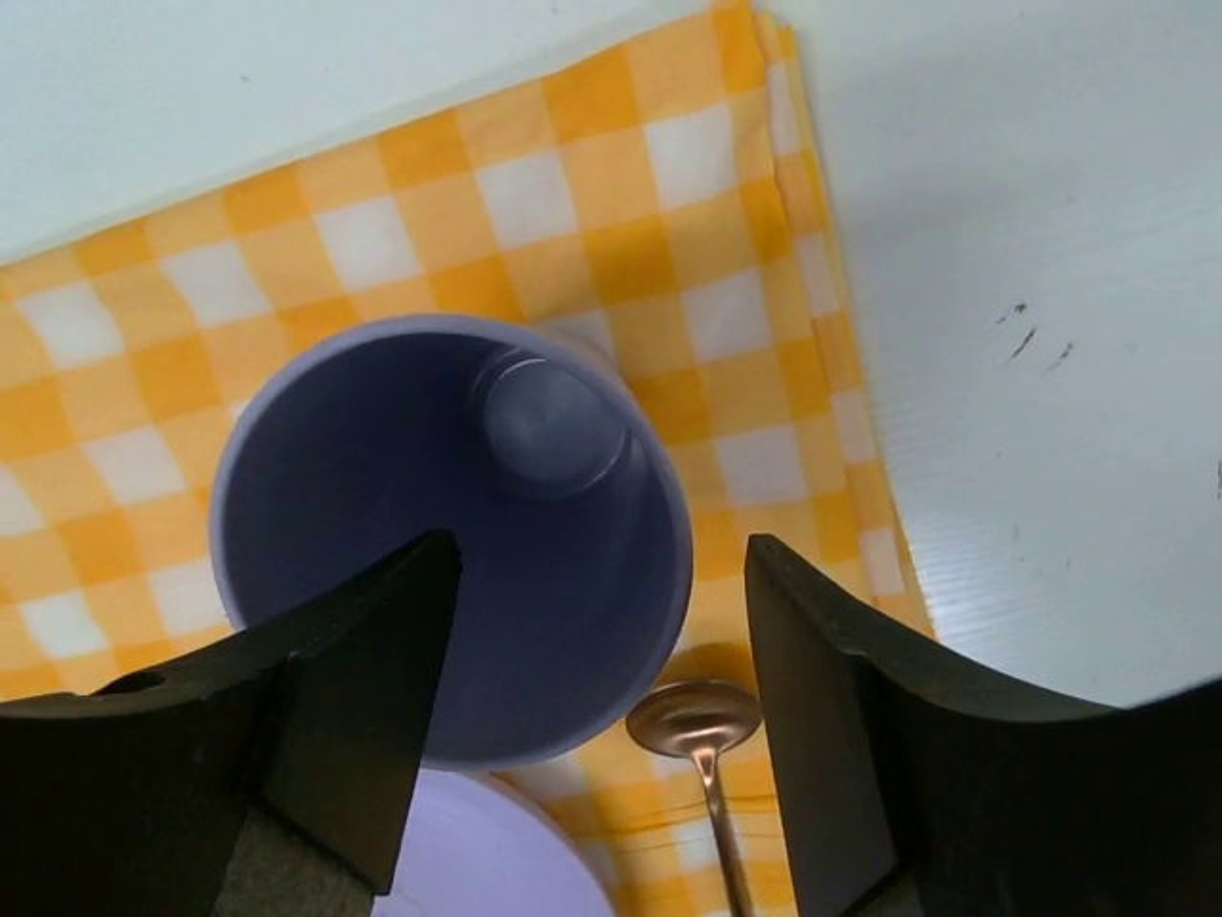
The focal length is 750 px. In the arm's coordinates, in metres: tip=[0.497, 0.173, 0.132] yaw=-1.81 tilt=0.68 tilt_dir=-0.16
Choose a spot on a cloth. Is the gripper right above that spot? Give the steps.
Cloth: pixel (631, 201)
Going straight down, the gripper lands at: (627, 463)
Gap right in the image ≈ -0.001 m
Gap up in the image ≈ 0.078 m
Image right, in the arm's axes = (cos(yaw), sin(yaw)) = (cos(-1.81), sin(-1.81)) = (-0.237, -0.972)
Image up, in the arm's axes = (-sin(yaw), cos(yaw)) = (0.972, -0.237)
Move = gap right * image right + gap up * image up = -0.001 * (-0.237, -0.972) + 0.078 * (0.972, -0.237) = (0.076, -0.018) m
New position = tip + move = (0.497, 0.173) + (0.076, -0.018) = (0.573, 0.155) m
Length of the move = sqrt(0.076^2 + (-0.018)^2) = 0.078 m
Lined up (within 0.02 m)? 0.078 >= 0.02, so no
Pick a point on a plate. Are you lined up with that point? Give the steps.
Plate: pixel (485, 854)
Going straight down, the gripper lands at: (627, 463)
Gap right in the image ≈ -0.055 m
Gap up in the image ≈ -0.158 m
Image right, in the arm's axes = (cos(yaw), sin(yaw)) = (cos(-1.81), sin(-1.81)) = (-0.237, -0.972)
Image up, in the arm's axes = (-sin(yaw), cos(yaw)) = (0.972, -0.237)
Move = gap right * image right + gap up * image up = -0.055 * (-0.237, -0.972) + (-0.158) * (0.972, -0.237) = (-0.141, 0.091) m
New position = tip + move = (0.497, 0.173) + (-0.141, 0.091) = (0.356, 0.264) m
Length of the move = sqrt((-0.141)^2 + 0.091^2) = 0.168 m
Lined up (within 0.02 m)? 0.168 >= 0.02, so no
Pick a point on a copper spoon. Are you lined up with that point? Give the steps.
Copper spoon: pixel (697, 721)
Going straight down, the gripper lands at: (627, 463)
Gap right in the image ≈ 0.023 m
Gap up in the image ≈ -0.094 m
Image right, in the arm's axes = (cos(yaw), sin(yaw)) = (cos(-1.81), sin(-1.81)) = (-0.237, -0.972)
Image up, in the arm's axes = (-sin(yaw), cos(yaw)) = (0.972, -0.237)
Move = gap right * image right + gap up * image up = 0.023 * (-0.237, -0.972) + (-0.094) * (0.972, -0.237) = (-0.097, 0.000) m
New position = tip + move = (0.497, 0.173) + (-0.097, 0.000) = (0.400, 0.173) m
Length of the move = sqrt((-0.097)^2 + 0.000^2) = 0.097 m
Lined up (within 0.02 m)? 0.097 >= 0.02, so no
